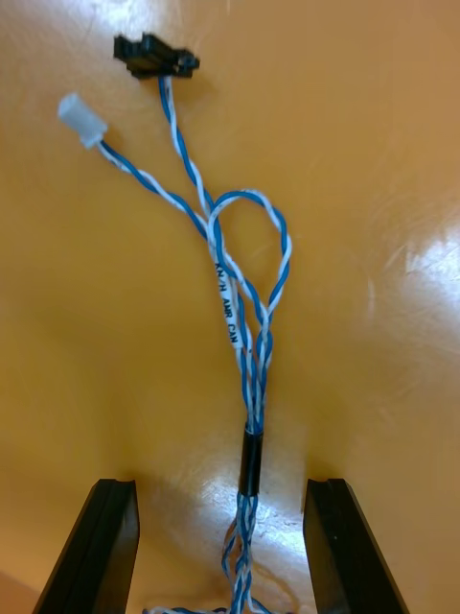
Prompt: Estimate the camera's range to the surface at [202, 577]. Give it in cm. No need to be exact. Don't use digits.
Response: Twelve centimetres

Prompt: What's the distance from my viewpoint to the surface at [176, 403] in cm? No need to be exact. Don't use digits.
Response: Ten centimetres

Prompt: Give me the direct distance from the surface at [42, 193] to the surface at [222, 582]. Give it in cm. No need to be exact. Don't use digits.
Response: Twelve centimetres

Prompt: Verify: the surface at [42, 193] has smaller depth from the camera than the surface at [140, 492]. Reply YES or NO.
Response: YES

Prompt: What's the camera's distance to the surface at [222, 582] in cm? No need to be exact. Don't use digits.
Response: Twelve centimetres

